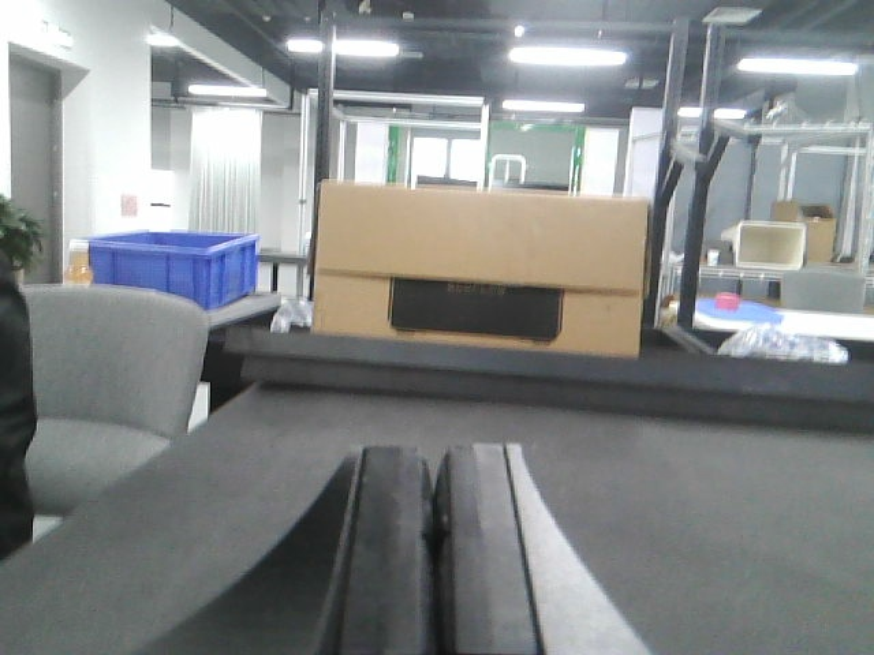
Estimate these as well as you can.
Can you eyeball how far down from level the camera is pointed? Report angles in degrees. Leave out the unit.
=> 10
